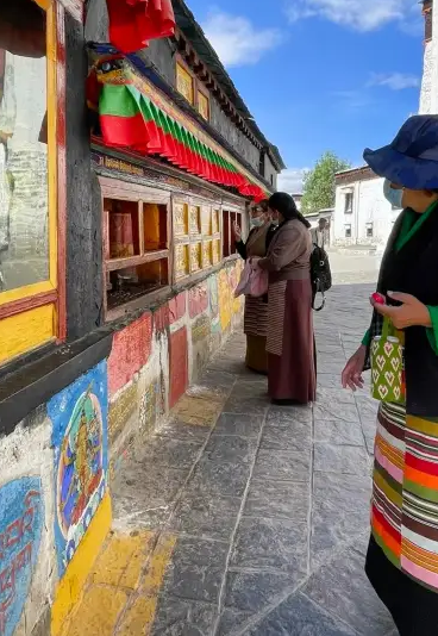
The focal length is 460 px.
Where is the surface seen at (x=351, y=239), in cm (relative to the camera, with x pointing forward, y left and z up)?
(3559, -1022, 633)

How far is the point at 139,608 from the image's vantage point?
93.3 inches

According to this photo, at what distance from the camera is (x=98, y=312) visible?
2.77 m

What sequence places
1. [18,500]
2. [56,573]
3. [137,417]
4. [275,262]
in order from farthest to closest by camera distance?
[275,262] → [137,417] → [56,573] → [18,500]

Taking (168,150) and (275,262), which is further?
(275,262)

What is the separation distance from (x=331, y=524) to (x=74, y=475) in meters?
1.64

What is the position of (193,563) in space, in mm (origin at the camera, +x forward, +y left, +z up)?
(2670, 150, -1280)

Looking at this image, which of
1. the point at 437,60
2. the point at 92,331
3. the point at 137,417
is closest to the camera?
the point at 92,331

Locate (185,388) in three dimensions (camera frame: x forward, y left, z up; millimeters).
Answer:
(5250, 395, -739)

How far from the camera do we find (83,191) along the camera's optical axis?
248 cm

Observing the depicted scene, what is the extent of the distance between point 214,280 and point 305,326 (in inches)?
92.6

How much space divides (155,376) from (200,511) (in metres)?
1.35

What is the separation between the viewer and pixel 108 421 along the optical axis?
3.18 metres

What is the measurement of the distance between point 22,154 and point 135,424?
7.99 feet

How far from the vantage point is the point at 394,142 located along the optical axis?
1.80 m

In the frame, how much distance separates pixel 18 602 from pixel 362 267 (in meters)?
21.2

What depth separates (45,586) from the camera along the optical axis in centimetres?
205

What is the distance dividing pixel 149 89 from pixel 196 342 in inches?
133

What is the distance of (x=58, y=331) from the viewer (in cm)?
228

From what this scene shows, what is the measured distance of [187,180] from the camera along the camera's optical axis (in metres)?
4.98

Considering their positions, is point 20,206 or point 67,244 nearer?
point 20,206

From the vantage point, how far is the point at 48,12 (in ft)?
6.23

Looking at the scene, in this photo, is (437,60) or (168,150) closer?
(168,150)
